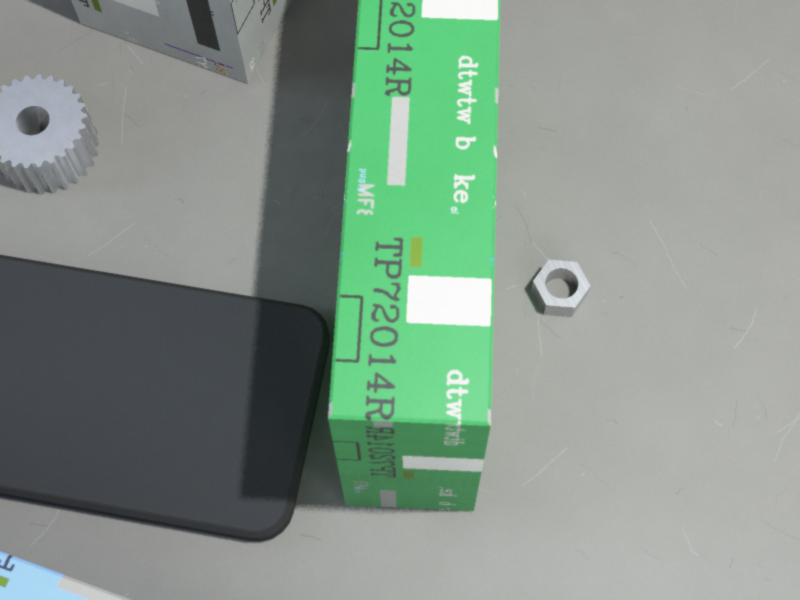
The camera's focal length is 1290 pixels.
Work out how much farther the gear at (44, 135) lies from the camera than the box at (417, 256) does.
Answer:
~9.7 centimetres
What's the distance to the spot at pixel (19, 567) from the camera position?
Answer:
~35.1 centimetres
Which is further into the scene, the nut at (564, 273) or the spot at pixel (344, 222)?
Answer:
the nut at (564, 273)
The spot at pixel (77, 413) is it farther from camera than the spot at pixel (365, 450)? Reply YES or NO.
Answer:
YES
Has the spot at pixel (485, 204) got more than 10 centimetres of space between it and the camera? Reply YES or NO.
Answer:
YES
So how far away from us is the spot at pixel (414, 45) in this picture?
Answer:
~35.2 centimetres
